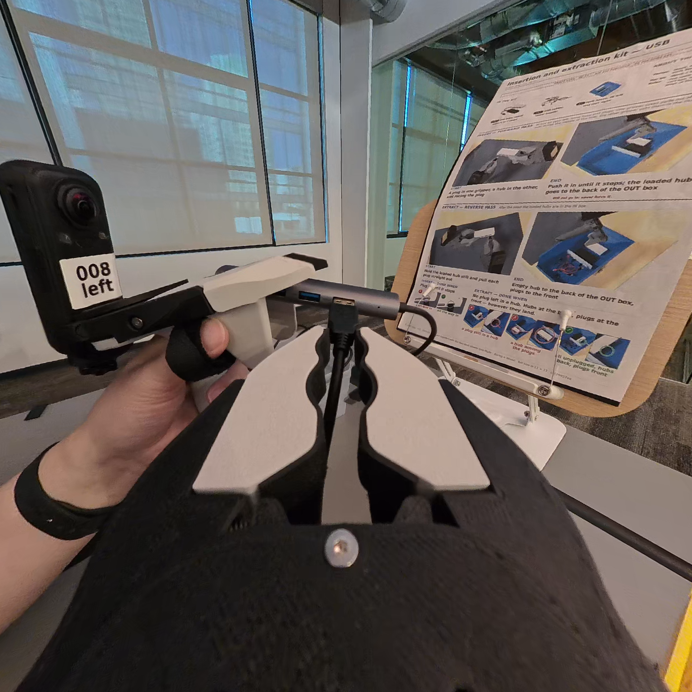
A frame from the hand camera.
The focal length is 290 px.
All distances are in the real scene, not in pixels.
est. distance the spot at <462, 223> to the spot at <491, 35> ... 3.949 metres
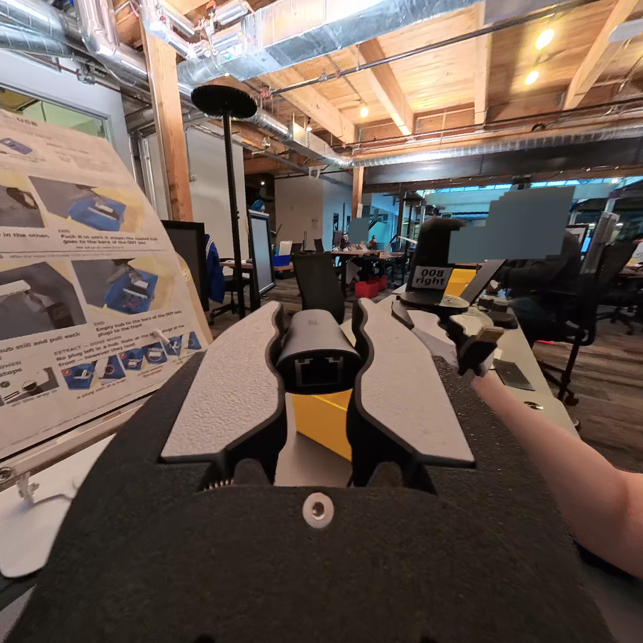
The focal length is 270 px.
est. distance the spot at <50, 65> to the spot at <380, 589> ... 4.537 metres
